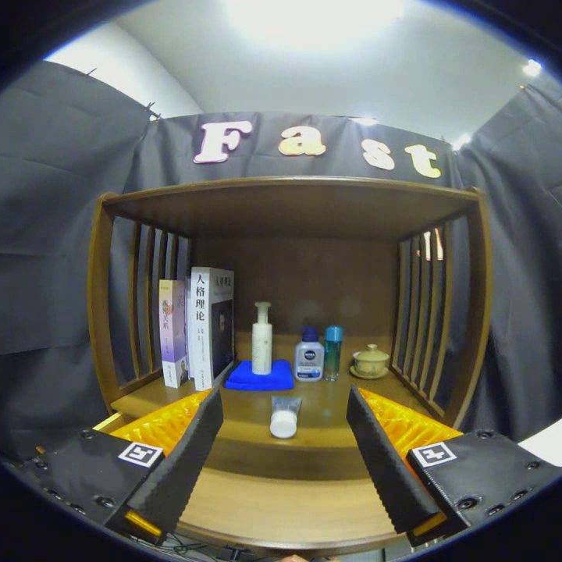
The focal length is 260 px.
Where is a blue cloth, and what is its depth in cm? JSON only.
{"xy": [243, 381], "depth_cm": 46.4}
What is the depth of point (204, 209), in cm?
37.8
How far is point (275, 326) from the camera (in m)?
0.623
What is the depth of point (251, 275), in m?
0.630
